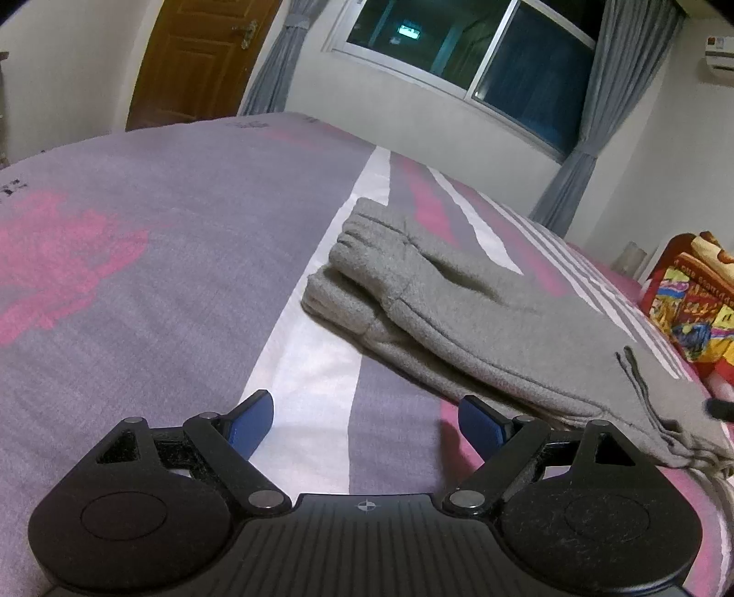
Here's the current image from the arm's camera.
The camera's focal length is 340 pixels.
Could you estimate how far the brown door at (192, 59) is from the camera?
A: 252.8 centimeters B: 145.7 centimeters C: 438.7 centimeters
B: 145.7 centimeters
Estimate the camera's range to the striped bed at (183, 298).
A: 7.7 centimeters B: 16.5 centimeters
B: 16.5 centimeters
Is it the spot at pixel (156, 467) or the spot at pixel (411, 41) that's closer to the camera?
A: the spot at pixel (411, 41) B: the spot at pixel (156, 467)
B: the spot at pixel (156, 467)
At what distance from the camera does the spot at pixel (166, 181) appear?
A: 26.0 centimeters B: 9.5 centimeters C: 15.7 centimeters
A: 26.0 centimeters
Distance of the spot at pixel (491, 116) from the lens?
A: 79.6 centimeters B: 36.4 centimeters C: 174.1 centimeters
C: 174.1 centimeters
